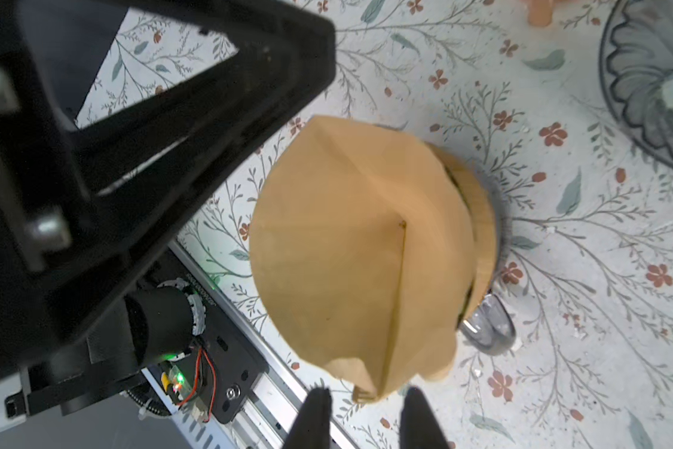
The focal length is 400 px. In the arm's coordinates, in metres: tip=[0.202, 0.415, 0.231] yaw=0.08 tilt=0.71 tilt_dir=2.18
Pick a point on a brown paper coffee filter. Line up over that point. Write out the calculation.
Brown paper coffee filter: at (352, 277)
Going straight down, the gripper lands at: (419, 353)
Offset right in the image ≈ -0.039 m
Offset up in the image ≈ 0.020 m
Image right, in the arm's axes = (cos(yaw), sin(yaw)) = (cos(0.08), sin(0.08)) = (0.997, 0.080)
Image up, in the arm's axes = (-sin(yaw), cos(yaw)) = (-0.080, 0.997)
Move = offset right × image right + offset up × image up = -0.039 × (0.997, 0.080) + 0.020 × (-0.080, 0.997) = (-0.040, 0.017) m
New position = tip + move = (0.202, 0.415) + (-0.040, 0.017) = (0.162, 0.432) m
Length of the move = √((-0.040)² + 0.017²) = 0.043 m
Lined up before moving (within 0.02 m)? 0.043 ≥ 0.02, so no
